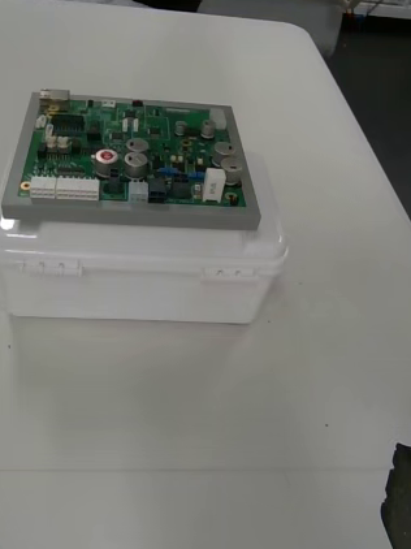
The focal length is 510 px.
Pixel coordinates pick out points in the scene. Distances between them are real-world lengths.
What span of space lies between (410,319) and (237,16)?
1445 mm

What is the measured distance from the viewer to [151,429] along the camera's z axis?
42.5 cm

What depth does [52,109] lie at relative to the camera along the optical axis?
44.1cm

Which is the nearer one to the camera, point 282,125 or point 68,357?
point 68,357

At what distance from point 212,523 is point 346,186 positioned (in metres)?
0.47

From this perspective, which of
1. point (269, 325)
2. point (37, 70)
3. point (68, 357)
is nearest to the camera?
point (68, 357)

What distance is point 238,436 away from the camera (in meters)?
0.43

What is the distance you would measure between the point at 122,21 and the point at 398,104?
1.84m

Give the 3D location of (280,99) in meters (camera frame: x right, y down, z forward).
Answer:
(0.122, -0.287, 0.822)

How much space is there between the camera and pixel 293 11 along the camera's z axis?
1.73 m

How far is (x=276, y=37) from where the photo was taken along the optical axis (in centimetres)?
99.0

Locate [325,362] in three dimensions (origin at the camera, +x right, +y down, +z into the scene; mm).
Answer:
(114, 82, 499)

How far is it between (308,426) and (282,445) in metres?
0.03

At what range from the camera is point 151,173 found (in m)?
0.40

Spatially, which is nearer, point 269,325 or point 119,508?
point 119,508

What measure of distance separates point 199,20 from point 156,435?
33.56 inches

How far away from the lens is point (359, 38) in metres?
2.86

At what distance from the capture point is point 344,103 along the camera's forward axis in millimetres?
849

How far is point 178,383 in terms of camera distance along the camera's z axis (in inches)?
17.99

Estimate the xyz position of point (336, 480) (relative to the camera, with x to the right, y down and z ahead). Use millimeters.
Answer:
(104, 164, 426)

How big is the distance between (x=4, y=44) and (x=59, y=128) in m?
0.50

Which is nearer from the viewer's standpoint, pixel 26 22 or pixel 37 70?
pixel 37 70

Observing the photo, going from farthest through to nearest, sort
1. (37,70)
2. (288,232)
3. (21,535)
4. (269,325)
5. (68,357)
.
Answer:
(37,70), (288,232), (269,325), (68,357), (21,535)
